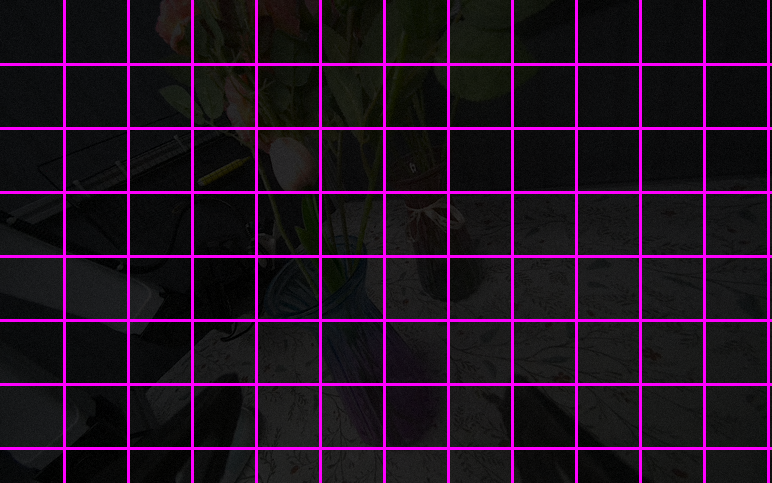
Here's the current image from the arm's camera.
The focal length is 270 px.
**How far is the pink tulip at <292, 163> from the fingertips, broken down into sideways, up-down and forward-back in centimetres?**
Left: 6.0 centimeters, up: 3.9 centimeters, forward: 15.2 centimeters.

